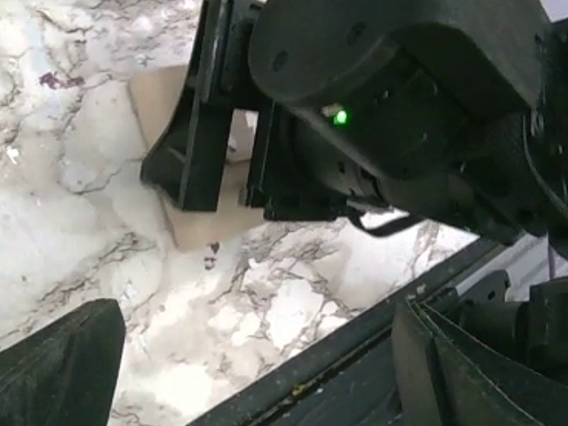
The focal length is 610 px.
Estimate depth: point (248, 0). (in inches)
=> 10.6 inches
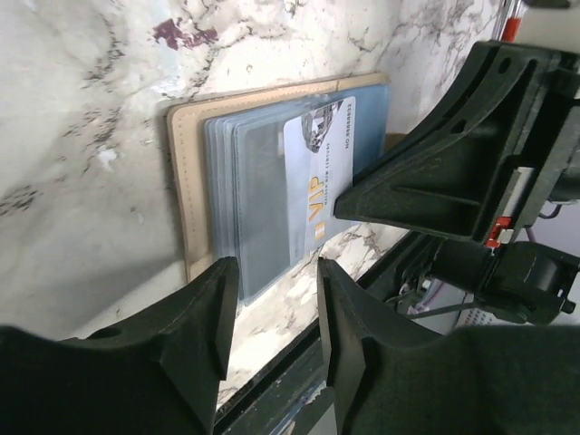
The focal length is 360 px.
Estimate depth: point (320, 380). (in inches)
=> 13.2 inches
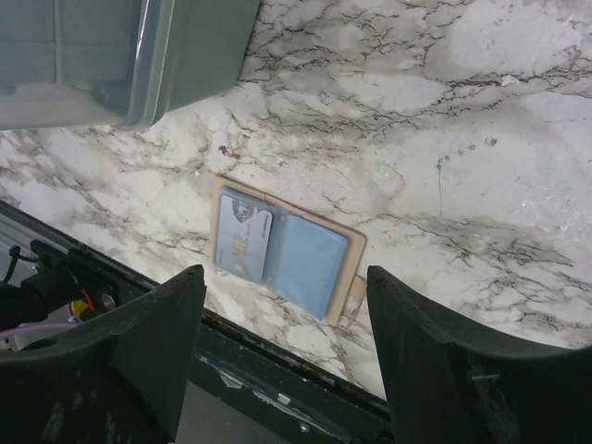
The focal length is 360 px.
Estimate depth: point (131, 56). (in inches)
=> 8.3 inches
